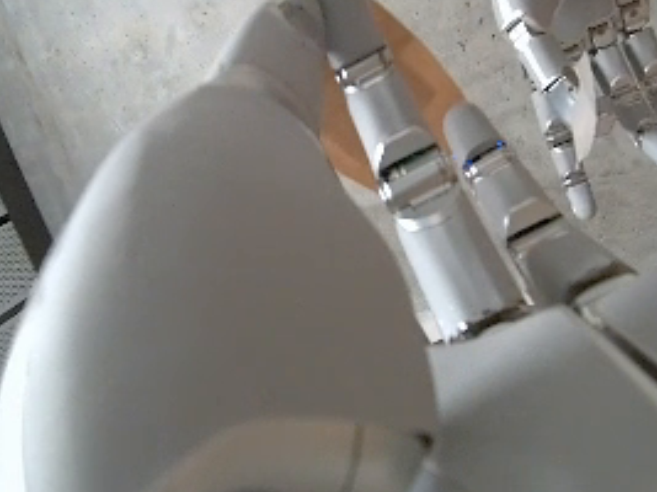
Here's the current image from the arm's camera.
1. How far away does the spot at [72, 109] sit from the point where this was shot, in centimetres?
120.2 cm
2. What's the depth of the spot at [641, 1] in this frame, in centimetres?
36.4 cm
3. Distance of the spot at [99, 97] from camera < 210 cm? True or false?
True
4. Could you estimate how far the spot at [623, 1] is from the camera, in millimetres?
362 mm
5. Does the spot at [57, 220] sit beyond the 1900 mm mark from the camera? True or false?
False
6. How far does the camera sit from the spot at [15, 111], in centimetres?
127.9 cm
